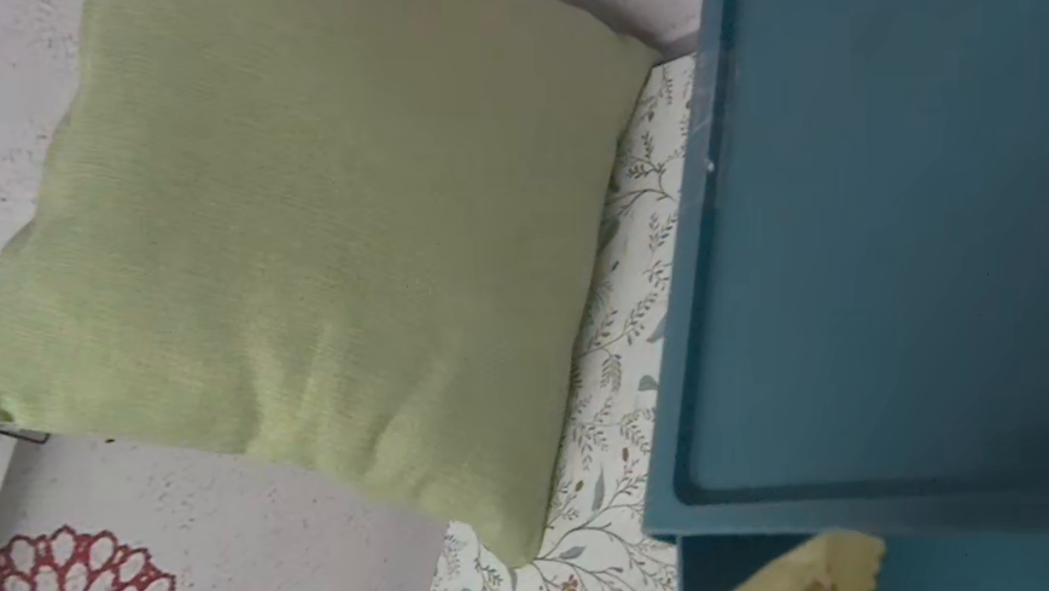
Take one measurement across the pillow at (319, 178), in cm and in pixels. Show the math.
Real size ≈ 36.5 cm
Opposite edges: (67, 116), (594, 246)
Size in the image = √((594 - 67)² + (246 - 116)²) = 543 px
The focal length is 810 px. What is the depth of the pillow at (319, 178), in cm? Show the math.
Depth = focal length × real size / size in the image = 810 × 36.5 / 543 = 54.4 cm
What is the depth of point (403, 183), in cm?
53.9
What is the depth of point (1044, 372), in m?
0.137
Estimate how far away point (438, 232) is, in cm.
54.7
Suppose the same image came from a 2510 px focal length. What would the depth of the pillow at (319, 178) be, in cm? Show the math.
Depth = focal length × real size / size in the image = 2510 × 36.5 / 543 = 168.7 cm
